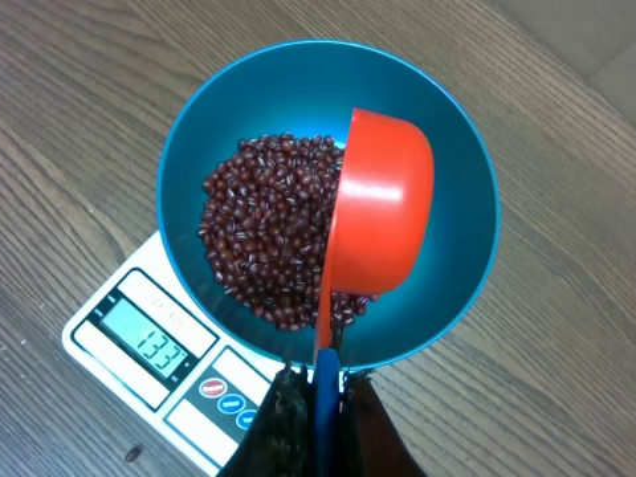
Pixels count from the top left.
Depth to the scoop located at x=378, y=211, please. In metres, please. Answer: 0.129 m
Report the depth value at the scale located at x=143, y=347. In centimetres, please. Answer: 25.9 cm
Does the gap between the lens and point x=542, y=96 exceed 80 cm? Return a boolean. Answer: false
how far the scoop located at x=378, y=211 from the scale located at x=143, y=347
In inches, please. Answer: 7.6 in
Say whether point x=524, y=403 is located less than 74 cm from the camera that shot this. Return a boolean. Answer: true
